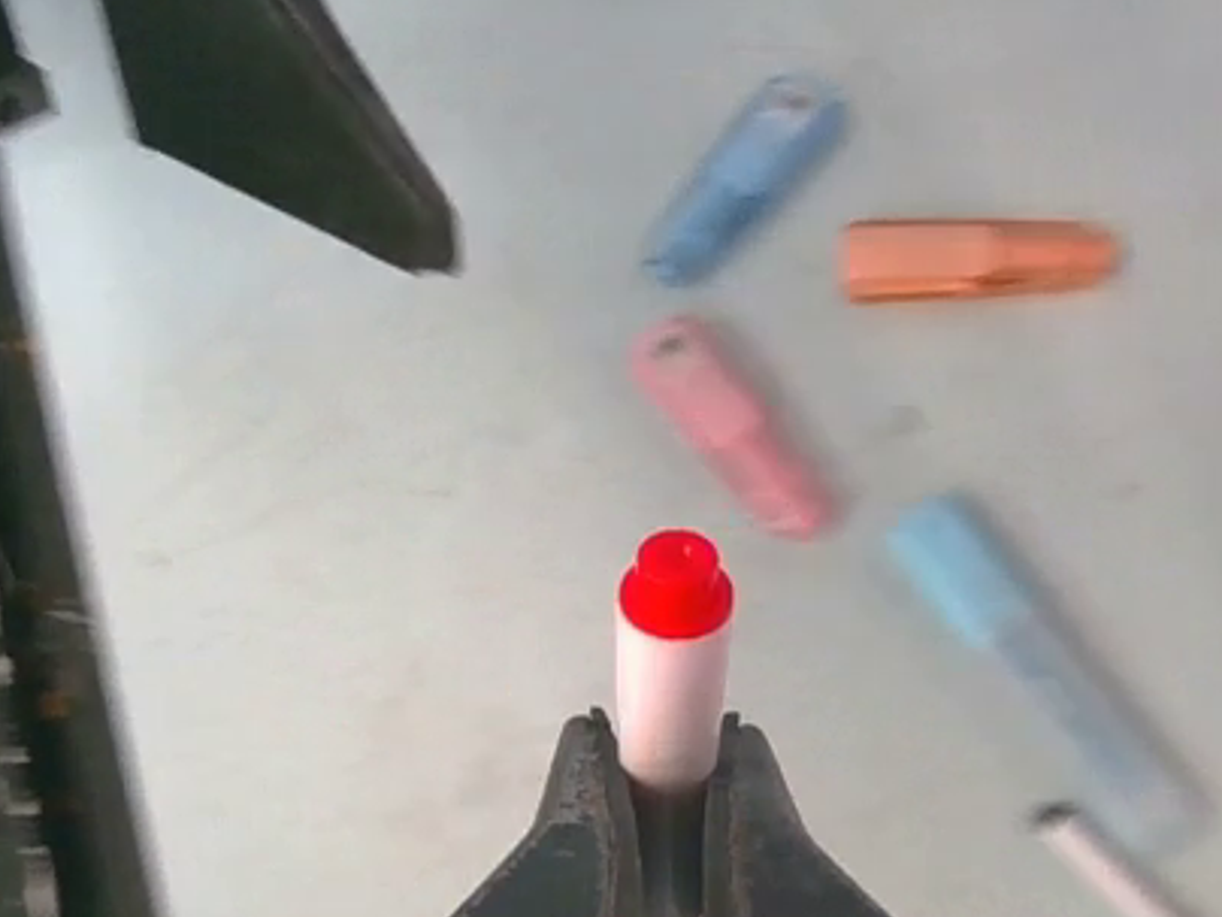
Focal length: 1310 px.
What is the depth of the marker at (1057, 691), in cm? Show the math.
True span ≈ 12.0 cm
Opposite edges: (913, 510), (1178, 844)
Apparent span = sqrt((1178 - 913)^2 + (844 - 510)^2) = 426 px
Distance = focal length * true span / apparent span = 1310 * 12.0 / 426 = 36.9 cm
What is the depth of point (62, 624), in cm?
42.9
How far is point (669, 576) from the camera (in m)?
0.106
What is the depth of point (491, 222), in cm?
45.2
